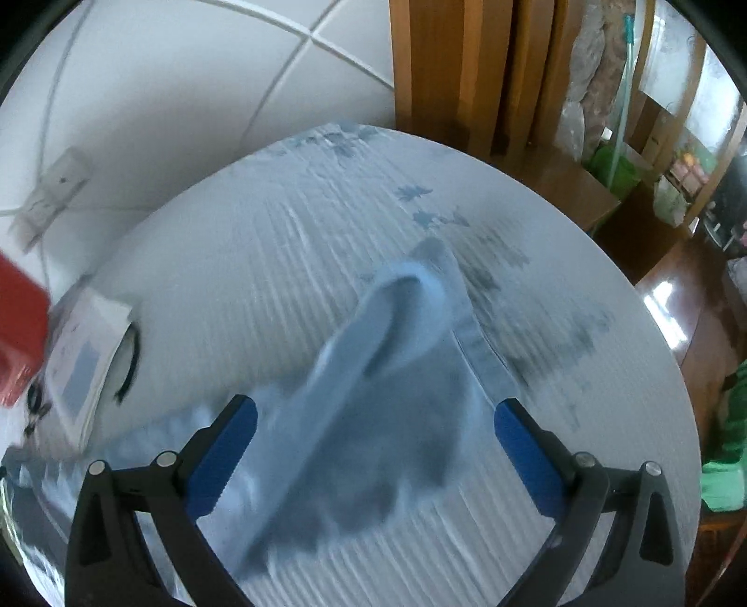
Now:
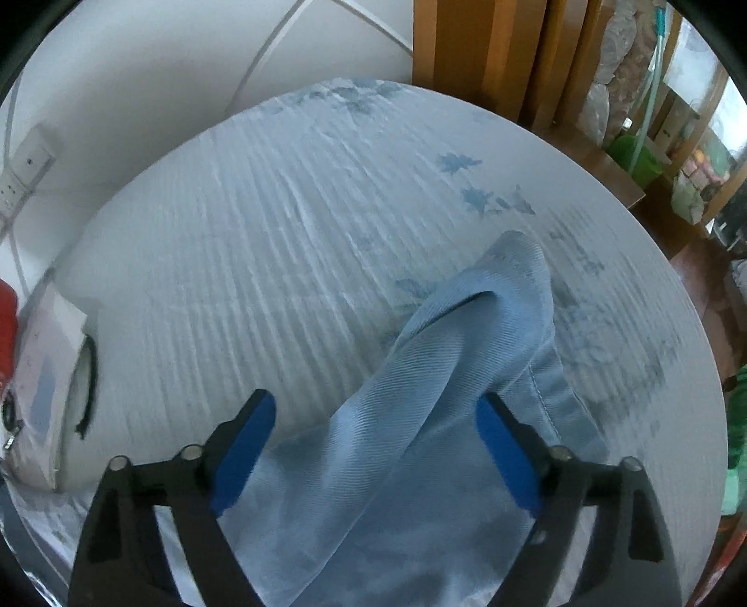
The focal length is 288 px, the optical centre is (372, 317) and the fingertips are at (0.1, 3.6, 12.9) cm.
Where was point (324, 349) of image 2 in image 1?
[314, 320]
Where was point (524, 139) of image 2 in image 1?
[470, 168]
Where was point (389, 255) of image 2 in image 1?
[358, 260]
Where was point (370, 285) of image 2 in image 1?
[344, 280]
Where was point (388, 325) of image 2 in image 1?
[353, 304]
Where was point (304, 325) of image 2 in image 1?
[302, 305]
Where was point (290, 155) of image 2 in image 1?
[291, 191]
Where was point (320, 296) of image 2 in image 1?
[311, 287]
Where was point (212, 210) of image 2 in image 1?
[231, 230]
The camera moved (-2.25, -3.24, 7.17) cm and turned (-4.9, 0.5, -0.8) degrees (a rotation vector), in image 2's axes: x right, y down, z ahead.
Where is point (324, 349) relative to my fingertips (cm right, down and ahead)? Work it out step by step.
Same point in image 1: (314, 320)
Lens distortion: small
Without the rotation = (314, 320) rotated by (4.9, -0.5, 0.8) degrees = (311, 294)
Shift in y = 294 - 349 = -55 px
Pixels from centre = 294 - 317 = -23 px
Depth = (focal length × move down - pixels from centre × move ahead) / shift = (288 × (-3.24) - (-23) × 7.17) / (-55) = (-933.12 - (-164.91)) / (-55) = -768.21 / (-55) = 14.0 cm
Right of the camera = (x - centre x) × depth / focal length = (324 - 372) × 14.0 / 288 = -2.3 cm
Down from the camera = (y - centre y) × depth / focal length = (349 - 317) × 14.0 / 288 = 1.6 cm
From the fingertips = (right, down, depth) - fingertips = (-2.3, 1.6, 14.0) - (0.1, 3.6, 12.9) = (-2.4, -2.0, 1.1) cm
Between the fingers? no
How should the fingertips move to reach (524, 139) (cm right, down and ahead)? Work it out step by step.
Same point in image 1: (470, 168)
Lens distortion: too large to triangulate
Depth ≈ 19.5 cm
Right of the camera ≈ 13.6 cm
Down from the camera ≈ -16.0 cm
From the fingertips = (right, down, depth) - fingertips = (13.6, -16.0, 19.5) - (0.1, 3.6, 12.9) = (13.5, -19.6, 6.6) cm
Between the fingers? no
